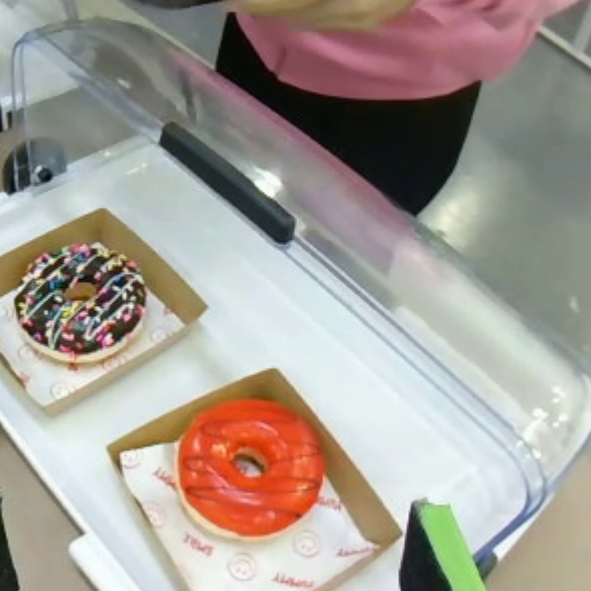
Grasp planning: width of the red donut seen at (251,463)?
Roughly 89 mm.
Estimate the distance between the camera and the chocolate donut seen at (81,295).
Roughly 505 mm.
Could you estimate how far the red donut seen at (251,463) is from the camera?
Roughly 445 mm.
